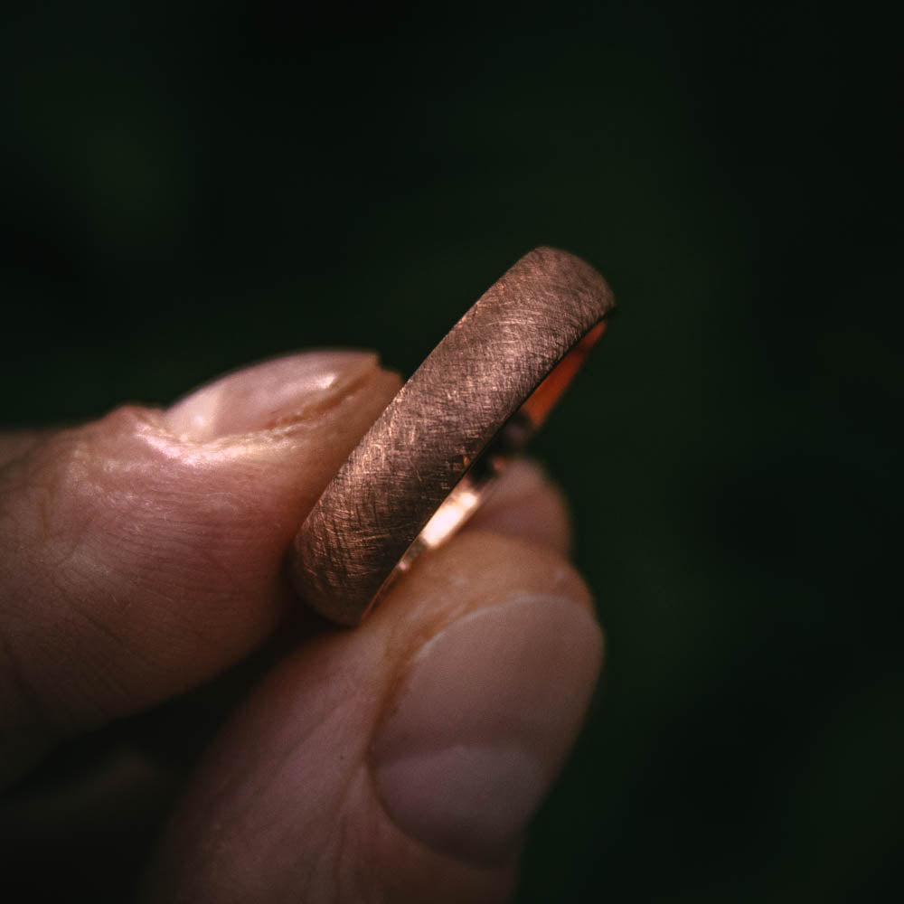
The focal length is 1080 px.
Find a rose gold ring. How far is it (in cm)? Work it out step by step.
Pixel: (450, 432)
Edge pixels: (309, 603), (586, 264)
Size in pixels = √((586 - 309)² + (603 - 264)²) = 438 px
Real size ≈ 2.0 cm
Distance from the camera = focal length × real size / size in pixels = 1080 × 2.0 / 438 = 4.9 cm
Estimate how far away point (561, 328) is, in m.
0.05
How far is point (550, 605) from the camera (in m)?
0.06
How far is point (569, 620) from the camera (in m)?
0.06
